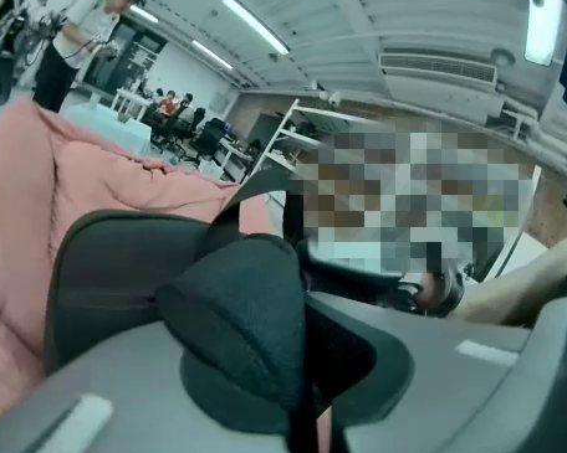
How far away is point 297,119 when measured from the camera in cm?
278.7

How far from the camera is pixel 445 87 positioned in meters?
1.207

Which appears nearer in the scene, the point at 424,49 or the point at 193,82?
the point at 424,49

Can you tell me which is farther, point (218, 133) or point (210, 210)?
point (218, 133)

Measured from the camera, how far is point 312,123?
272.5 centimetres

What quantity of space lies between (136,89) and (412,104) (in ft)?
17.388

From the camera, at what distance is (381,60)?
4.920 feet

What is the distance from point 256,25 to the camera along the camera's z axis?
5.580 ft

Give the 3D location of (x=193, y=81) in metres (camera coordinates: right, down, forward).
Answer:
(-2.606, -3.999, 4.015)

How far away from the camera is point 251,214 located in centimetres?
50.9

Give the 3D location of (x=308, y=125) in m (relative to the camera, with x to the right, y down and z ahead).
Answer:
(0.380, -1.493, 2.510)

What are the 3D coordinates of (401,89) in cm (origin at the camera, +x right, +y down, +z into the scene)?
(147.1, -164.8, 169.5)

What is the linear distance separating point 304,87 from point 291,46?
1128 millimetres

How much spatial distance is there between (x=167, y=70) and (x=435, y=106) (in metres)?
6.280

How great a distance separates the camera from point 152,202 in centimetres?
34.0

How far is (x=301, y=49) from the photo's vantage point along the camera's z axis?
2.361m

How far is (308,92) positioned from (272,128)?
1.180 meters

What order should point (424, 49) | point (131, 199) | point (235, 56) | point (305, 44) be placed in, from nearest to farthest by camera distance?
point (131, 199)
point (424, 49)
point (305, 44)
point (235, 56)

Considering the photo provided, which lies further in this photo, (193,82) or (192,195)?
(193,82)

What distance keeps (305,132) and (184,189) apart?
2484 millimetres

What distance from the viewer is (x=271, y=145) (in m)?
2.779

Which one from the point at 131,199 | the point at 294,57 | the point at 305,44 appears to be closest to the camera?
the point at 131,199

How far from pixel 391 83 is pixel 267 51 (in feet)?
9.139
